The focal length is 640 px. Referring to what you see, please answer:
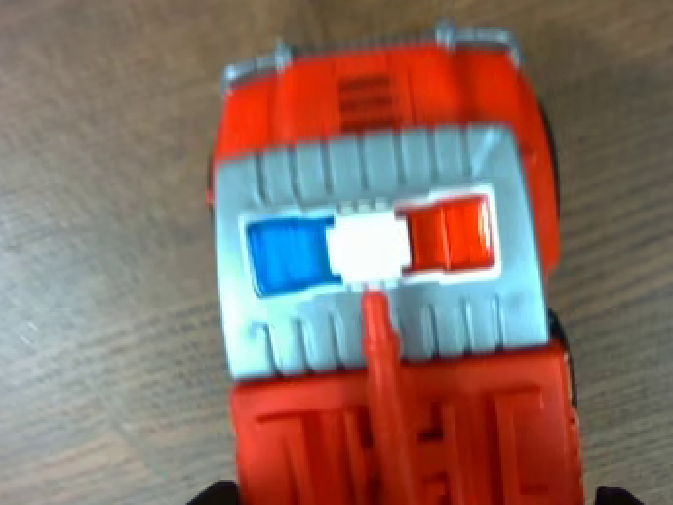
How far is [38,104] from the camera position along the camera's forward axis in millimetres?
152

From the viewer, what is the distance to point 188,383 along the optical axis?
0.510 ft

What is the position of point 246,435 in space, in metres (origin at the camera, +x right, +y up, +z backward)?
(-0.011, -0.023, -0.080)

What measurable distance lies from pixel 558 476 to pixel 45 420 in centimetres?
13.1

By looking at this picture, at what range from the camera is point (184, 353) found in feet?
0.507

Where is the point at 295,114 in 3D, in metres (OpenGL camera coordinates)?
(-0.005, 0.018, -0.085)

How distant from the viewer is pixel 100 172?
0.499ft

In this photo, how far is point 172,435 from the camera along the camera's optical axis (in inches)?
6.20

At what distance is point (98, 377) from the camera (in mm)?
158

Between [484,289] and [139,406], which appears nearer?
[484,289]

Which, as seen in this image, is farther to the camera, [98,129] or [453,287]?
[98,129]

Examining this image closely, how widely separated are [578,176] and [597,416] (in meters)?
0.058

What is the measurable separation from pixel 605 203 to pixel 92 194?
11.7 centimetres

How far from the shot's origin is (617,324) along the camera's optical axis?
14.1 cm

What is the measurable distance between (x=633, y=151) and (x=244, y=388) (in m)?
0.104

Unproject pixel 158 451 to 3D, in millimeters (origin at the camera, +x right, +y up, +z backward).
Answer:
(-43, -49, -158)

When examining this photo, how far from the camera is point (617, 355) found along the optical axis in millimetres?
142

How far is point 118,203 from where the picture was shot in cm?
15.2

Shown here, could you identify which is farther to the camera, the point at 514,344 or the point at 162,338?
the point at 162,338

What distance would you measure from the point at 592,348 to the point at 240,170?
0.329 feet

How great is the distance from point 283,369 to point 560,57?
0.099 meters
